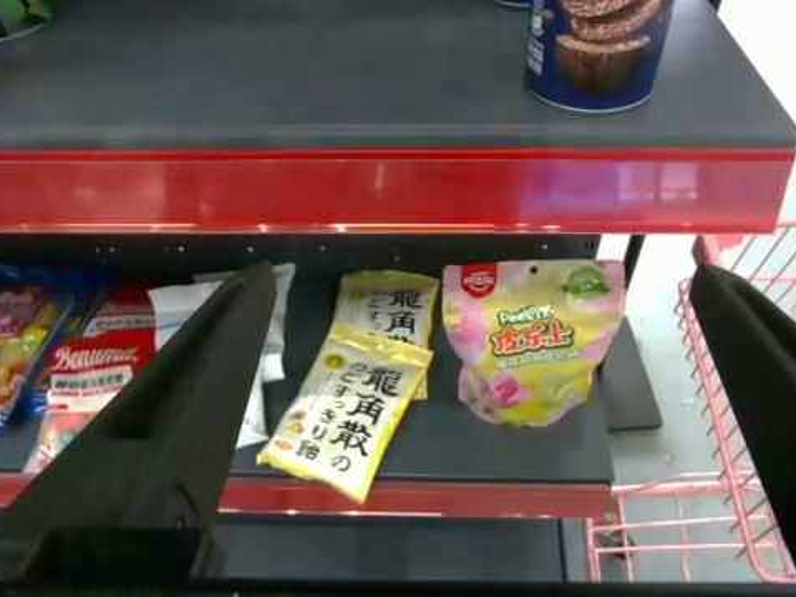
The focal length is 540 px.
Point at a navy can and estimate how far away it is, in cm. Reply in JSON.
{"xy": [597, 38], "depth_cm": 23.3}
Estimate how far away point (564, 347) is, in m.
0.534
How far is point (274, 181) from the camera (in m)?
0.252
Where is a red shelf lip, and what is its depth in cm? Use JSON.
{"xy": [534, 189], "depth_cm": 25.4}
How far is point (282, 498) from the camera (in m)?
0.581
